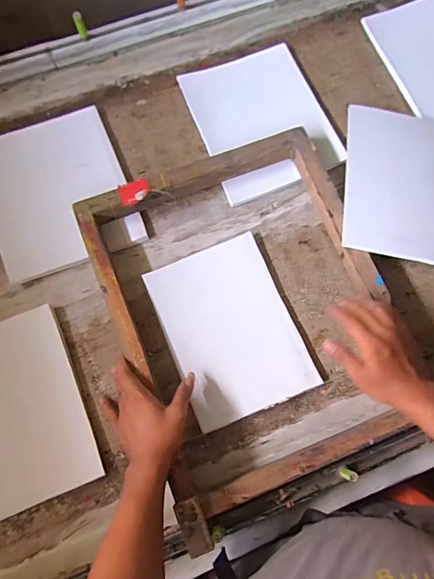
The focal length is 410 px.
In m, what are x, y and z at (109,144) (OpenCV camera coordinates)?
(-0.181, -0.245, 0.726)

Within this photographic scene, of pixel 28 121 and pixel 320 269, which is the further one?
pixel 28 121

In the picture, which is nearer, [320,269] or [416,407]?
[416,407]

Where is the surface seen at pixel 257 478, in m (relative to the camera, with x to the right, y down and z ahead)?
(0.056, 0.256, 0.538)

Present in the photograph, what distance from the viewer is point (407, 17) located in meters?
0.795

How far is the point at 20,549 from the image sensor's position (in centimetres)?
55.2

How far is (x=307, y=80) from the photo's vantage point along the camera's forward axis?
750 mm

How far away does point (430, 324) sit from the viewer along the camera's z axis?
628 mm

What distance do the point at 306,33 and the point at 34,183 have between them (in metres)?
0.572

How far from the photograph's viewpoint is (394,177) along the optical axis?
0.670 metres

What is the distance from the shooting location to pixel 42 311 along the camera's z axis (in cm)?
64.0

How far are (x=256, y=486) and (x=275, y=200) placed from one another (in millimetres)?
452

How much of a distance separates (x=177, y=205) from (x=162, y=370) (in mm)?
279

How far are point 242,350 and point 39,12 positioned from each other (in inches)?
38.18

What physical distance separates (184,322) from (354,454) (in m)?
0.310

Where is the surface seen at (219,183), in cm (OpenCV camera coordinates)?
(0.6, -17.8, 71.3)

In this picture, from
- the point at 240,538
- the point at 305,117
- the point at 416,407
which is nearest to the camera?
the point at 416,407

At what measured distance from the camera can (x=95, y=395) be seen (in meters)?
0.616

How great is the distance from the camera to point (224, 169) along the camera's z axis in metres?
0.679

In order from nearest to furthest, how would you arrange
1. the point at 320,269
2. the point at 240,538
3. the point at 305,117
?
1. the point at 240,538
2. the point at 320,269
3. the point at 305,117

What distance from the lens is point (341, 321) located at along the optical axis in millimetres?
537

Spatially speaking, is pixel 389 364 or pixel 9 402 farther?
pixel 9 402

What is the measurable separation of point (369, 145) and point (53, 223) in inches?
21.02
